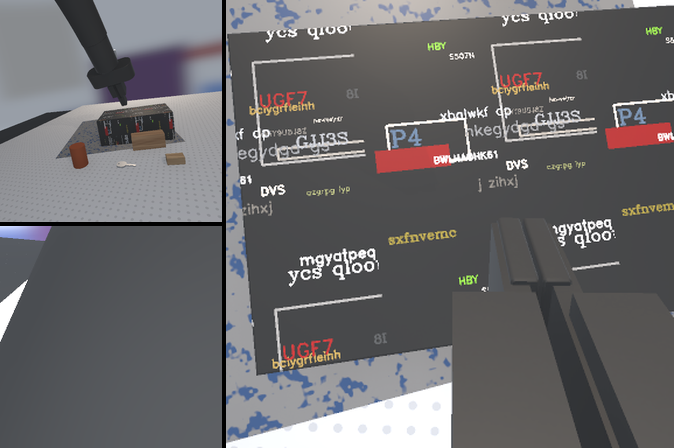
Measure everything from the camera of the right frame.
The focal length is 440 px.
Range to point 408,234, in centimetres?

16.3

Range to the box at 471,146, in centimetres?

17.0

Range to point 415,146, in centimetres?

16.7

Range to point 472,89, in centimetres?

17.2

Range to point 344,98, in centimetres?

16.6

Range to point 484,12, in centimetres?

26.5

